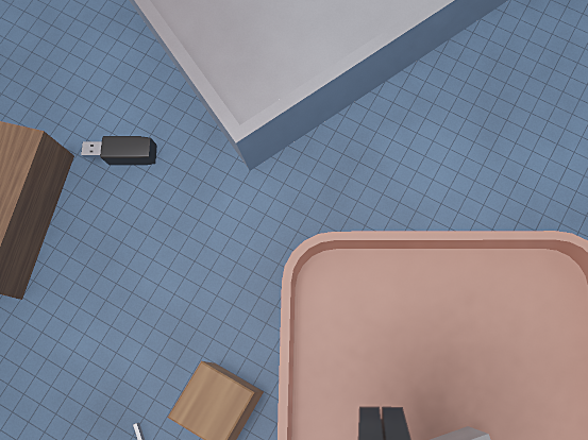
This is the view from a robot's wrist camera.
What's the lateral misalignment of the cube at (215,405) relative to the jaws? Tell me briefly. 0.071 m to the left.
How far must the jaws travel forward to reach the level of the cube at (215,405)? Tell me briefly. Approximately 0.102 m.
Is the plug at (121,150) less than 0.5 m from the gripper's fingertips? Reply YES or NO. YES
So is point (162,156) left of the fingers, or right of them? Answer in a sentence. I'd say left.
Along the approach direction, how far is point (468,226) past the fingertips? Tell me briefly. Around 0.172 m forward.
